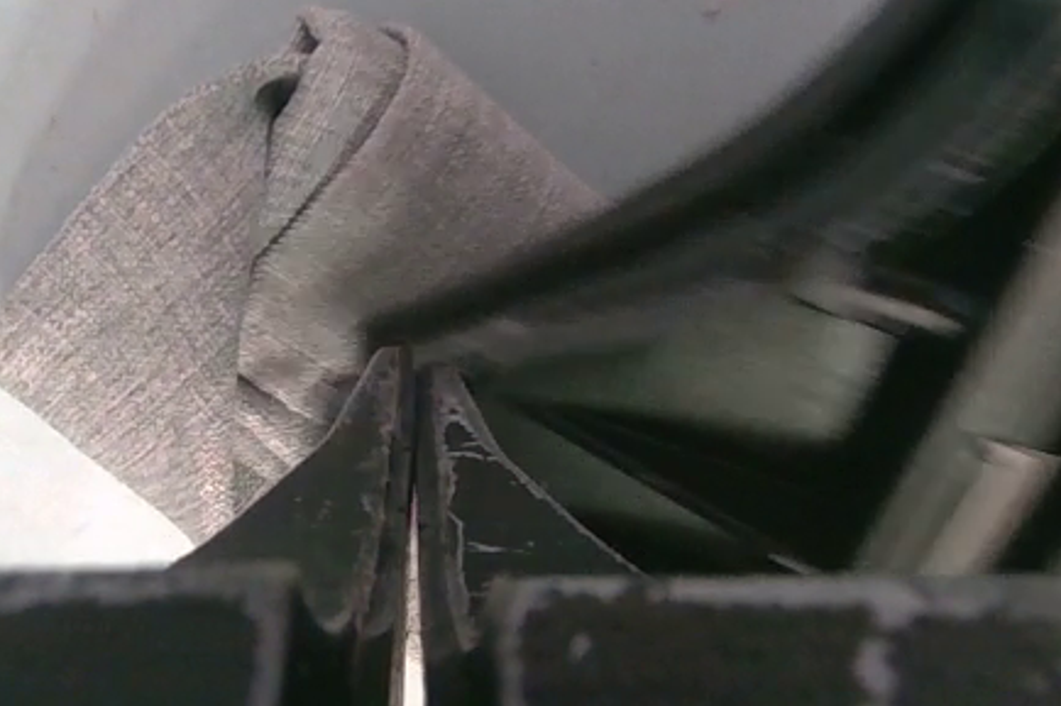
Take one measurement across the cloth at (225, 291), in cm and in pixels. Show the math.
Real size ≈ 8.5 cm
Edges: (62, 432), (470, 82)
Size in pixels = √((470 − 62)² + (432 − 82)²) = 538 px
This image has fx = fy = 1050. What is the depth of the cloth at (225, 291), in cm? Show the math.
Distance from the camera = focal length × real size ÷ size in pixels = 1050 × 8.5 ÷ 538 = 16.6 cm
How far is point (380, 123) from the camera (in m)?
0.160
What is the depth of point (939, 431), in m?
0.117
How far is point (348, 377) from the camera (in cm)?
16.7
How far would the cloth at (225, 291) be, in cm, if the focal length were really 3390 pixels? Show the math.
Distance from the camera = focal length × real size ÷ size in pixels = 3390 × 8.5 ÷ 538 = 53.6 cm
